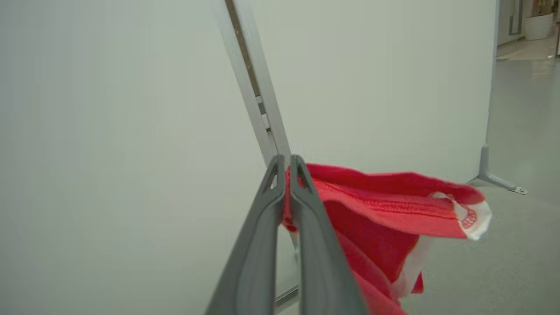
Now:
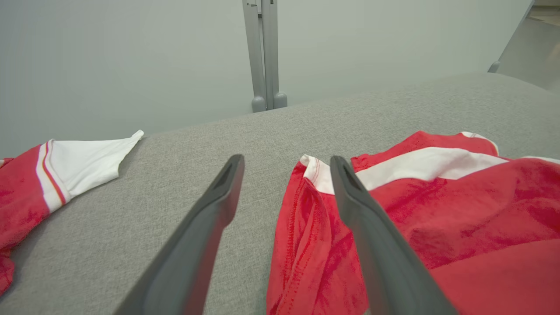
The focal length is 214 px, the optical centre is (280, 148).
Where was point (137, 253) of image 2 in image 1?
out of view
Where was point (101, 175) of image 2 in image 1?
out of view
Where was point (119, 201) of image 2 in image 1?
out of view
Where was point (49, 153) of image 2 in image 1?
out of view
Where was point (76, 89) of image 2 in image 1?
[157, 289]
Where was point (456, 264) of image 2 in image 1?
out of view
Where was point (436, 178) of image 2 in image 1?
out of view
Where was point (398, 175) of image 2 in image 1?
out of view
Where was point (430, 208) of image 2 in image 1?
out of view
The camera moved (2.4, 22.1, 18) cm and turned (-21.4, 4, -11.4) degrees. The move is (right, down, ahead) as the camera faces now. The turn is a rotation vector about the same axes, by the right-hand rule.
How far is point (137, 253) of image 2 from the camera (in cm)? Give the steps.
Same point in image 1: out of view, so can't triangulate
Estimated depth: about 16.5 cm
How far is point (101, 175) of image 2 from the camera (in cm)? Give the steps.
Same point in image 1: out of view, so can't triangulate
Estimated depth: about 22.1 cm
